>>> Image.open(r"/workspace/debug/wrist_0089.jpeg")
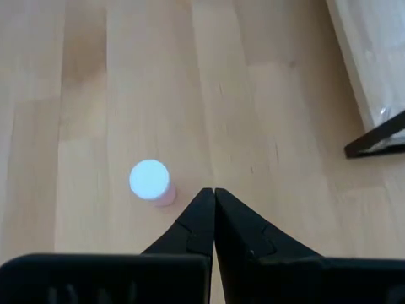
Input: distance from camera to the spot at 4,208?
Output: 23.3 cm
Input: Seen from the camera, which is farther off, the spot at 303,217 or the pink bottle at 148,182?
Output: the spot at 303,217
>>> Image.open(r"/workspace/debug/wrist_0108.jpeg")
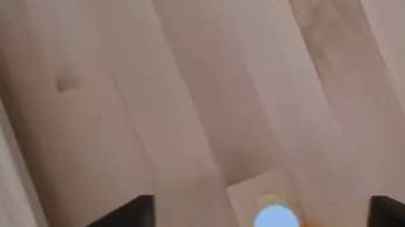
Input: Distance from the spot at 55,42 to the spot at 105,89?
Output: 5.3 cm
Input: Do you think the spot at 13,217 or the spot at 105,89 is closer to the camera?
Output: the spot at 13,217
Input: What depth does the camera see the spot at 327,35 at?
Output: 27.8 cm
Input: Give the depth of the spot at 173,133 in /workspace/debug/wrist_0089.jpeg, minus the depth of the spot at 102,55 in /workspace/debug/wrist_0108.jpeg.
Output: -4.9 cm
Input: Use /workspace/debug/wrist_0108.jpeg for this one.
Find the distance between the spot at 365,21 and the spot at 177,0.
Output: 13.9 cm
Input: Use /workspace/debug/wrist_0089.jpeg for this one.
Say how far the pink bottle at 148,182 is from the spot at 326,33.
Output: 23.7 cm
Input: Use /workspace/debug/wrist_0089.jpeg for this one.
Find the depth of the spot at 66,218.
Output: 22.9 cm
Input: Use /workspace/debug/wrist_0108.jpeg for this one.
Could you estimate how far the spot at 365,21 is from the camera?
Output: 27.5 cm
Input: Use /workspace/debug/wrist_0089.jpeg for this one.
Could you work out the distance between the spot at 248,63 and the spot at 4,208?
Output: 26.5 cm
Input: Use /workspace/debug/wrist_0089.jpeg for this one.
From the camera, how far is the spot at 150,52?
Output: 27.9 cm
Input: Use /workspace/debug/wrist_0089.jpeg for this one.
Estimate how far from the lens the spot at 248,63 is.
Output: 27.3 cm
